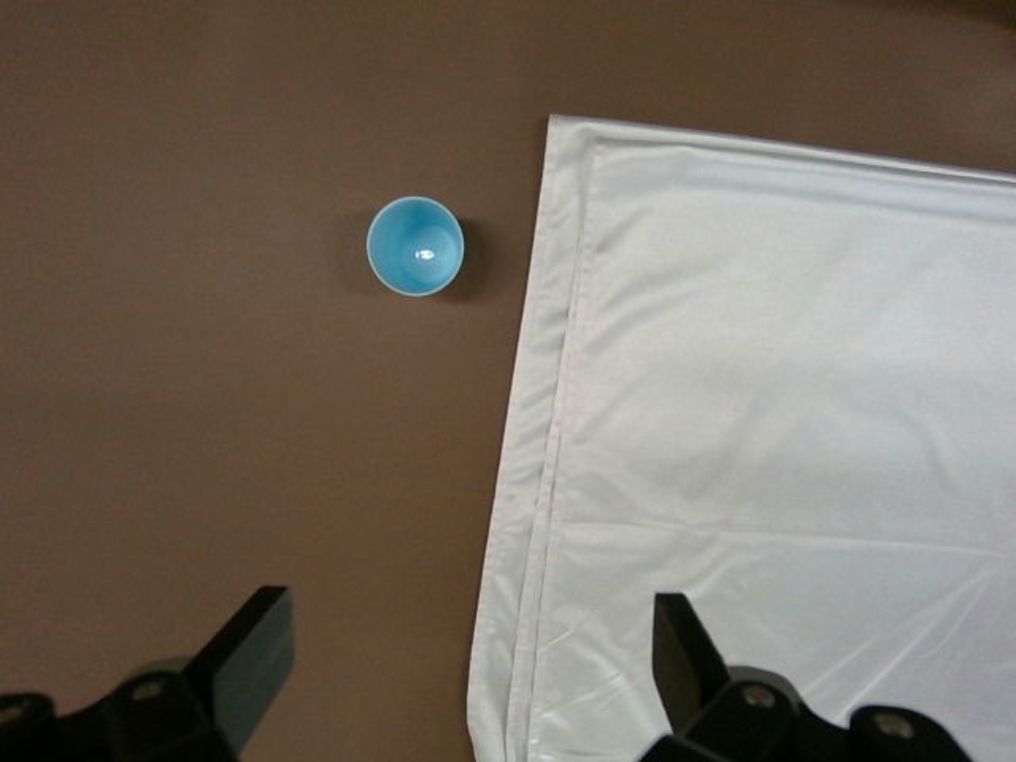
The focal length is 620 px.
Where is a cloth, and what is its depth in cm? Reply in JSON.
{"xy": [759, 424], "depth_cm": 58.2}
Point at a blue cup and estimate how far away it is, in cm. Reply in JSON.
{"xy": [415, 237], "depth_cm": 56.1}
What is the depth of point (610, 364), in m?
0.575
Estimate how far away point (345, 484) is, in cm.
59.3
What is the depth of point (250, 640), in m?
0.127
